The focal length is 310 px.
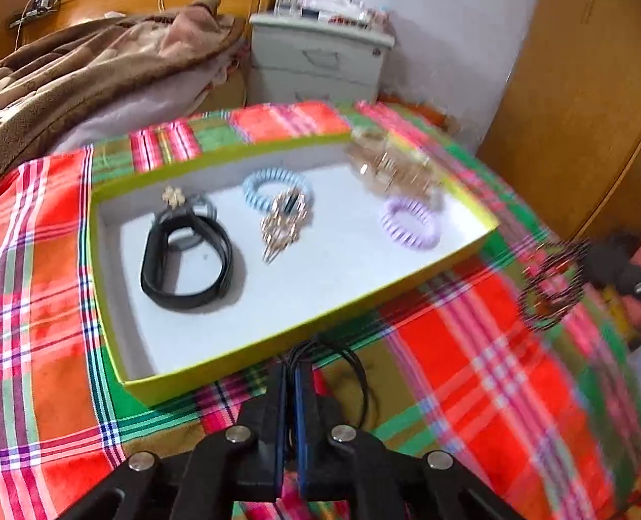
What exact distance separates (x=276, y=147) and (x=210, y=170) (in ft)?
0.193

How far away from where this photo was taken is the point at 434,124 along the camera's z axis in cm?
110.8

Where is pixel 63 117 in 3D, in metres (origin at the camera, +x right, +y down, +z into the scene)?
(-0.375, -0.233, 0.313)

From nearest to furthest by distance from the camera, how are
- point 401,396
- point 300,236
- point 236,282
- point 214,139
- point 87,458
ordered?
point 87,458
point 401,396
point 236,282
point 300,236
point 214,139

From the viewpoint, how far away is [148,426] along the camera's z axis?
116 millimetres

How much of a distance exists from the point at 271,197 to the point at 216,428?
17.3cm

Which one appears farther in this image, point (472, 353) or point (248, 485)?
point (472, 353)

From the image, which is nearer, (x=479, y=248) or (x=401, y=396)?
(x=401, y=396)

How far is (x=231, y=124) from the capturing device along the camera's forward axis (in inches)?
12.15

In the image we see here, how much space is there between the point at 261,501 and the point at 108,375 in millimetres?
118

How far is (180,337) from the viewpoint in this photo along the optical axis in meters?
0.151

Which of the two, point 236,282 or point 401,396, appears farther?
point 236,282

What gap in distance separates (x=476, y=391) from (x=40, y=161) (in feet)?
1.418

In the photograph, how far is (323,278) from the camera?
7.71 inches

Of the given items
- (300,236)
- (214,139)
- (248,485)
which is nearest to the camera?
(248,485)

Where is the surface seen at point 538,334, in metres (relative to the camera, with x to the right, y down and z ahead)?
(0.186, 0.056, 0.210)

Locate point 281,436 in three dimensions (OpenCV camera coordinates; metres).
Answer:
(-0.010, 0.048, 0.074)

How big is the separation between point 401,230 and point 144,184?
0.637 ft

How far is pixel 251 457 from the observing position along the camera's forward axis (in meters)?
0.067

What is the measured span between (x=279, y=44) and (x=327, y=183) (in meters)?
0.723

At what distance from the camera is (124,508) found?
4.0 cm

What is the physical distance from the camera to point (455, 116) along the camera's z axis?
1225 mm

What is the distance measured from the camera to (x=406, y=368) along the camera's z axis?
16.6 cm
